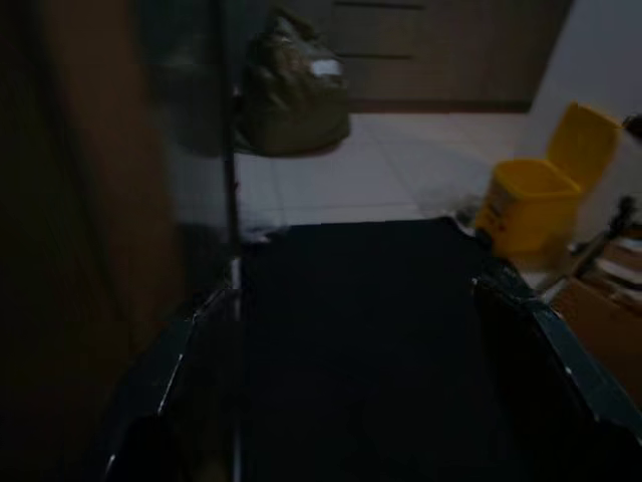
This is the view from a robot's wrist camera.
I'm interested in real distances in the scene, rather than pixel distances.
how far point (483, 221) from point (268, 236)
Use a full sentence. The segment joining point (483, 221) and point (268, 236) has a length of 71.0 cm.
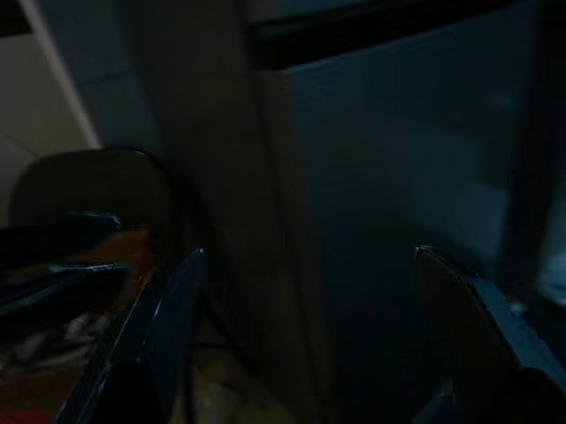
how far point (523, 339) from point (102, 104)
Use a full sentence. The segment joining point (523, 339) and point (102, 104) has a length of 77.6 cm.
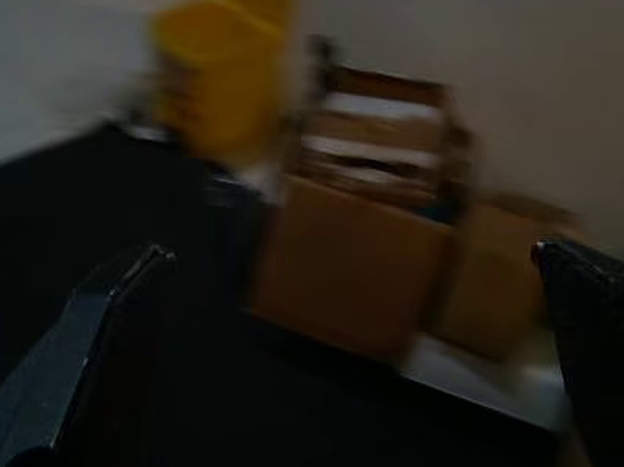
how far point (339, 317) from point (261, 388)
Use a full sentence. The segment joining point (339, 317) and point (261, 388) has a length of 15.7 cm.
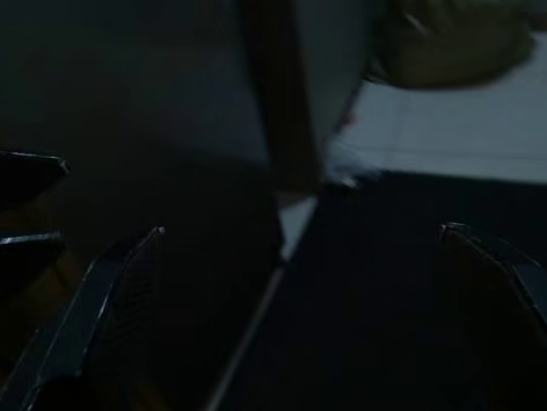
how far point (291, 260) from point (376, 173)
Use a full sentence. The segment joining point (291, 260) and point (376, 173) has a length of 35.0 cm.
